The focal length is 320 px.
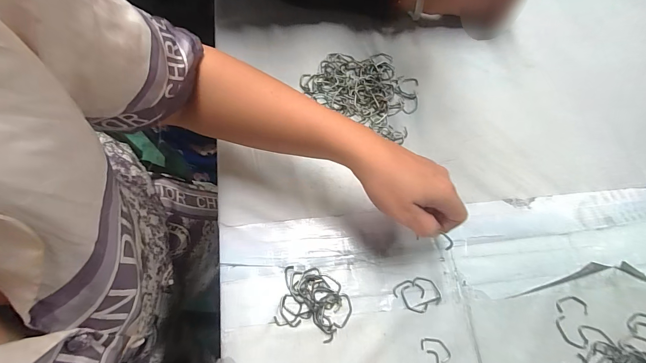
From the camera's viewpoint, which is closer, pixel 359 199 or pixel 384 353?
pixel 384 353

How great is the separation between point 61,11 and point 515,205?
1.467 ft

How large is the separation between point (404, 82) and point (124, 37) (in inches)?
13.79

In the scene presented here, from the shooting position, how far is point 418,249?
0.37 m

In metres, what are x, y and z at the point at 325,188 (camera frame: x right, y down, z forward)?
(0.003, 0.009, 0.396)

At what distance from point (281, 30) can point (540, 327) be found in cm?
50.6

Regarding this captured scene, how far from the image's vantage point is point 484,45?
497 millimetres

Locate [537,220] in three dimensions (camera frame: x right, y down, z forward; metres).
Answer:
(0.255, 0.046, 0.384)

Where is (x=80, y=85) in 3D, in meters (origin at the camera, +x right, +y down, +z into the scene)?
(-0.156, -0.062, 0.208)

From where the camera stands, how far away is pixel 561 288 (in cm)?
35.4

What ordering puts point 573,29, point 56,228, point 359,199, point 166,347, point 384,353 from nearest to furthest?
point 56,228 < point 384,353 < point 359,199 < point 166,347 < point 573,29

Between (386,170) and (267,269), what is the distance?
176 mm

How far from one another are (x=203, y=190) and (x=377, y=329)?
342 millimetres

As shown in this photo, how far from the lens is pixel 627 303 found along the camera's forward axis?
1.139 ft

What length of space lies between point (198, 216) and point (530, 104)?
502 mm

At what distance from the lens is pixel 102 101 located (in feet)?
0.75

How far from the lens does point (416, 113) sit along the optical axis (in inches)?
17.28

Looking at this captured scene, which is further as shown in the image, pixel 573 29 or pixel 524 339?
pixel 573 29

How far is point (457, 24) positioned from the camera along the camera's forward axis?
1.647 ft

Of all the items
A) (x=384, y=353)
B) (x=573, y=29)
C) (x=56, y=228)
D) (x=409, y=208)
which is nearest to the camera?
(x=56, y=228)

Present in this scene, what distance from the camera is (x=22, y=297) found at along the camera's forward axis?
188mm

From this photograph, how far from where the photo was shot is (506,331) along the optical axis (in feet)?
1.10

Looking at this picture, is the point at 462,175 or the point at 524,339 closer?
the point at 524,339
